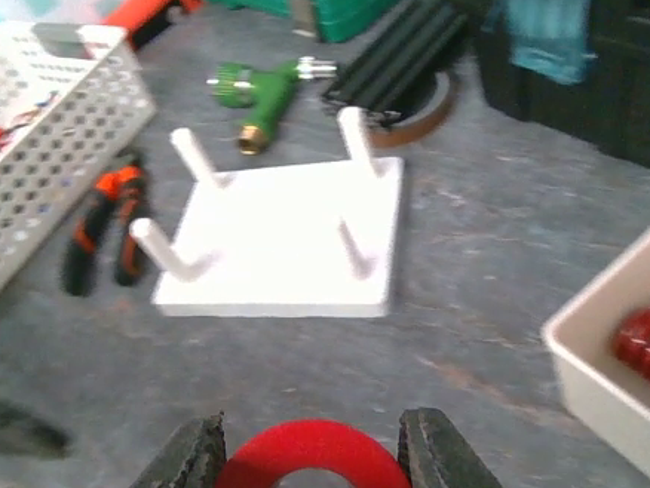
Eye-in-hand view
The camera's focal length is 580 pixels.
Query: Of the two, the surface at x=408, y=132 and the desk seen at x=491, y=263, which one is farther back?
[A] the desk seen at x=491, y=263 [B] the surface at x=408, y=132
Result: B
Query: What's the camera depth reading for the surface at x=86, y=94?
[A] 10.6 centimeters [B] 48.2 centimeters [C] 22.6 centimeters
Result: B
Query: How much distance separates the camera from the surface at x=583, y=398?
[A] 12.1 centimeters [B] 25.4 centimeters
Result: B
Query: Please compare the surface at x=205, y=190 and the surface at x=325, y=331 and say which is nearer to the camera.
[A] the surface at x=205, y=190 [B] the surface at x=325, y=331
Result: B
Query: Range to the surface at x=437, y=152?
[A] 41.6 centimeters [B] 67.6 centimeters [C] 25.6 centimeters
Result: A
Query: i need the depth for the surface at x=95, y=361
[A] 68.3 centimeters [B] 38.6 centimeters
Result: B
Query: Compute the norm of the vector from the desk seen at x=491, y=263 to the surface at x=205, y=190.
[A] 21.5 centimeters [B] 46.7 centimeters
Result: A
